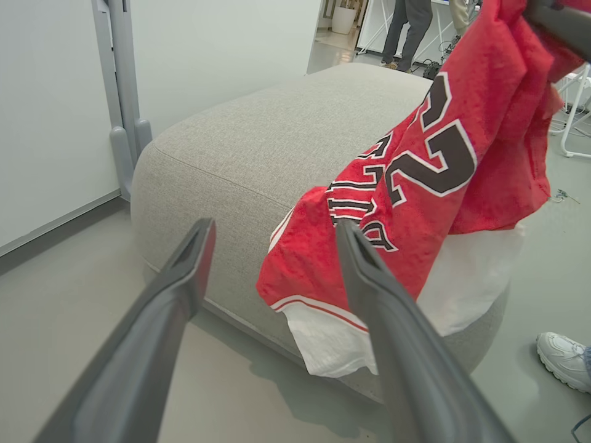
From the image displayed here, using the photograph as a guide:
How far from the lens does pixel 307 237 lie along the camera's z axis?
0.316m

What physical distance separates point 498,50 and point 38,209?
742 mm

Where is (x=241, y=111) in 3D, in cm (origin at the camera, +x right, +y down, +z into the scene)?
(-9.4, -19.4, 51.2)

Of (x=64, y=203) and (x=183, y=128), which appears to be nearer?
(x=183, y=128)

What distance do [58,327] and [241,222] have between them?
0.421 m

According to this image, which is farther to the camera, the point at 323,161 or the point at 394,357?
the point at 323,161

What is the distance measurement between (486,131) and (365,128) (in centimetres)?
33.7

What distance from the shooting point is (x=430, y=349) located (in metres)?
0.067

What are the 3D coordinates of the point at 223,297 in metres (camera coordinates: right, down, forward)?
(-0.111, 0.118, 0.457)

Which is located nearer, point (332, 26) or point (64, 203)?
point (64, 203)

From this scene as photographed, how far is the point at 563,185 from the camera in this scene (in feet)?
5.231

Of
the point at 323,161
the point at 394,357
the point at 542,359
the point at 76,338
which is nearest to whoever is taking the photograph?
the point at 394,357

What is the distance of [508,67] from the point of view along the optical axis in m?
0.184

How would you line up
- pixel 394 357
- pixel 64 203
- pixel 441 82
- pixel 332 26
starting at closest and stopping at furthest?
pixel 394 357 < pixel 441 82 < pixel 64 203 < pixel 332 26

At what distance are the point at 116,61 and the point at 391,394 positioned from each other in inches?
29.44

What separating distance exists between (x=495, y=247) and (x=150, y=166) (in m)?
0.432

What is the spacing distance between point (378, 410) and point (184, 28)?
0.910 meters

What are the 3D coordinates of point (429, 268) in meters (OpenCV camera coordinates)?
(0.112, 0.039, 0.263)

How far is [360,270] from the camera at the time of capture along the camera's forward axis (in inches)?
3.47

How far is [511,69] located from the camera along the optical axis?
18.4cm

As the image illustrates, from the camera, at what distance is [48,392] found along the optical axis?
1.380 feet

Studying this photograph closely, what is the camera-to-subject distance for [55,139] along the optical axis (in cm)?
52.3

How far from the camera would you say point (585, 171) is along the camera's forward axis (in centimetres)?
185.2
